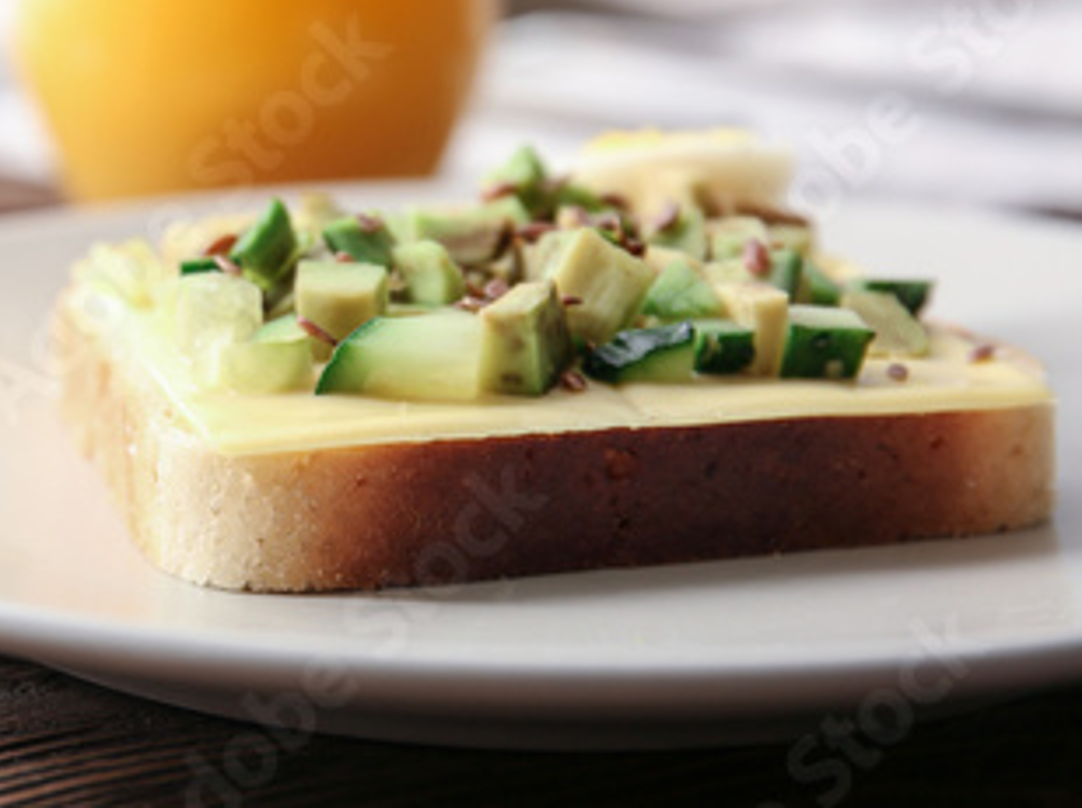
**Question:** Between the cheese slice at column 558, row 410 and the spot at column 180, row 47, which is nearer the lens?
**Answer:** The cheese slice at column 558, row 410

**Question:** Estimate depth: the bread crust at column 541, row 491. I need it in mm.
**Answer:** 356 mm

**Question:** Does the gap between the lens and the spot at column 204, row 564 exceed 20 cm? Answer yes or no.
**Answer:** Yes

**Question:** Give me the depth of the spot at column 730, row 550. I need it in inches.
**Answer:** 14.3 in

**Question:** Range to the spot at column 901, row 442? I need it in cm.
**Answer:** 36.7 cm

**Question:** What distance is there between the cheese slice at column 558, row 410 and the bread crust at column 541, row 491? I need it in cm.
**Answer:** 0.9 cm

